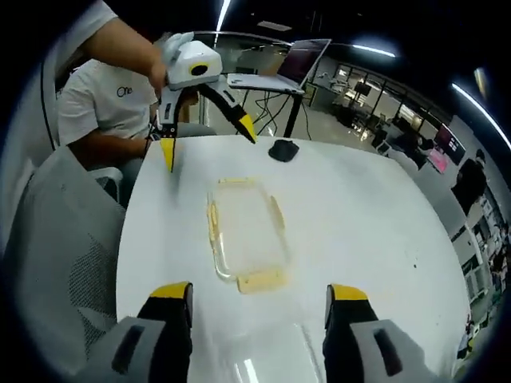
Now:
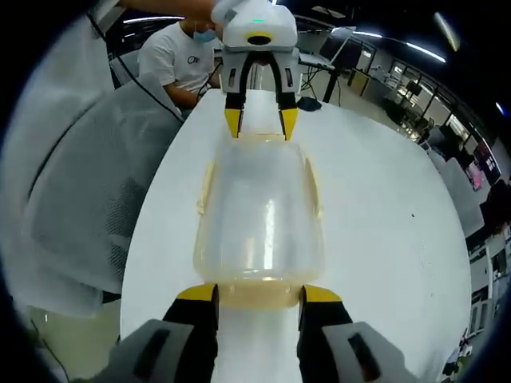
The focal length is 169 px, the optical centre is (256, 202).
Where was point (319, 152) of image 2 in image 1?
[319, 236]
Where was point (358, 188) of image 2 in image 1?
[368, 270]
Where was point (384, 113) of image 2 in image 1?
[335, 120]
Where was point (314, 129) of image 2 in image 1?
[302, 195]
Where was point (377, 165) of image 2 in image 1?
[375, 220]
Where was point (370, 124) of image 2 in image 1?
[349, 156]
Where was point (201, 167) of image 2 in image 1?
hidden
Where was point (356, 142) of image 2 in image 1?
[348, 195]
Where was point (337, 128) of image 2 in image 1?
[324, 180]
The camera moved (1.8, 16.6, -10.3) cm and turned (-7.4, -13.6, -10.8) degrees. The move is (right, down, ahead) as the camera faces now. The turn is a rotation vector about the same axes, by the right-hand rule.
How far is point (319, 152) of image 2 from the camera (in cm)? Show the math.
Match in image 1: (319, 236)
Lens distortion: too large to triangulate
Depth ≈ 35.1 cm
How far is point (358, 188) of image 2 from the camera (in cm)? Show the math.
Match in image 1: (368, 270)
Lens distortion: too large to triangulate
Depth ≈ 30.6 cm
